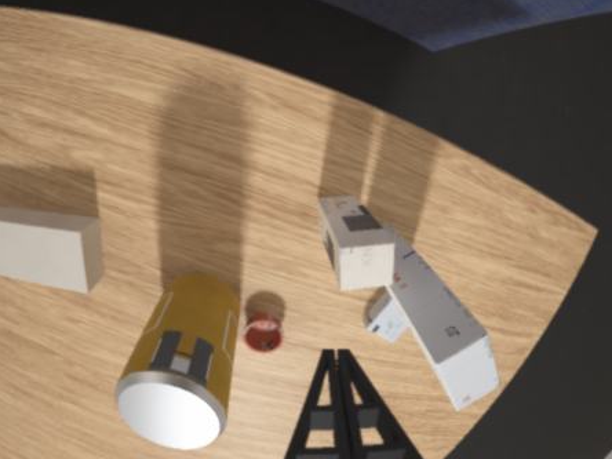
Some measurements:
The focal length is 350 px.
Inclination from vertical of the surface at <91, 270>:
1 degree
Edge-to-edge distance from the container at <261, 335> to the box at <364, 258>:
8.1 cm
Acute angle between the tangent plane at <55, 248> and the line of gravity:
90 degrees
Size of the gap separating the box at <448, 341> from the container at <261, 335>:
8.9 cm
